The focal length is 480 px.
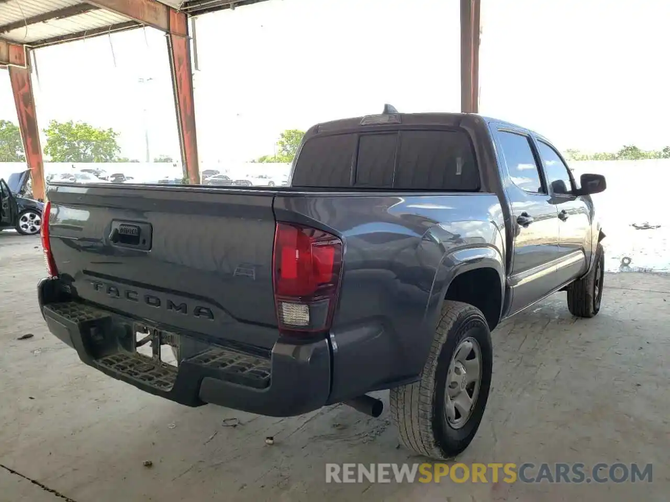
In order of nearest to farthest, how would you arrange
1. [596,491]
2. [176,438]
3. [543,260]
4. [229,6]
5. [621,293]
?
[596,491] → [176,438] → [543,260] → [621,293] → [229,6]

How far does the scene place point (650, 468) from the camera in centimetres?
232

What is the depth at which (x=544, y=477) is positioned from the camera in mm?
2266

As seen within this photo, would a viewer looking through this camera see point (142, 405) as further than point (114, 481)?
Yes

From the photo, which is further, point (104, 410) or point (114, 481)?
point (104, 410)

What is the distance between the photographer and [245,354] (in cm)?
183

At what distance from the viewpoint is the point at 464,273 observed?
8.28 feet

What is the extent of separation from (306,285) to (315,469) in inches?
45.7

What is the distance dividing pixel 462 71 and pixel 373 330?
22.3ft

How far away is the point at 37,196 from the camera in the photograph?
48.0ft

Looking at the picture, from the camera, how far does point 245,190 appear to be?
1.82 m

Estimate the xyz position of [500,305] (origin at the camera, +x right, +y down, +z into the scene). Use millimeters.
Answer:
(954, 312, 2779)

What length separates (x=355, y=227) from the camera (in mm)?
1736

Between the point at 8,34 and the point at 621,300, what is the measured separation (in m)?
16.2

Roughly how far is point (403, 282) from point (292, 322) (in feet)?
1.67

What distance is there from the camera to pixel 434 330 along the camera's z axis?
211 centimetres

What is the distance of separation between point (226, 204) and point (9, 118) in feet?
53.0

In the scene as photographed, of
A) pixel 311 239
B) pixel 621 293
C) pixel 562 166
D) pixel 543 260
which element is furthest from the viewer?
pixel 621 293

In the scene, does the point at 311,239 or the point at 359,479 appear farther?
the point at 359,479

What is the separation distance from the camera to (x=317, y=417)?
2816 millimetres

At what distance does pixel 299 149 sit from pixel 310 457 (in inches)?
87.7

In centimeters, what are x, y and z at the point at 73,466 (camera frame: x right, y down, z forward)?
(-126, 104, 232)

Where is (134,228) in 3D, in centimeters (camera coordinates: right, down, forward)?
(-86, -10, 207)
